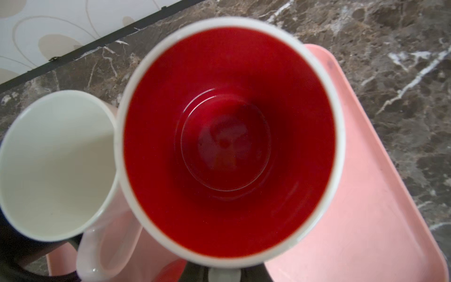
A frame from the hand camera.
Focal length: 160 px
width of the red mug @ (229, 136)? In centimeters, please. Answer: approximately 8.7 cm
distance from camera to the red mug @ (229, 136)? In centimeters, please. Answer: approximately 13.3 cm
How far does the pink tray @ (370, 241) lie from the point of view of this shot? In centimeters, please. Answer: approximately 16.0 cm
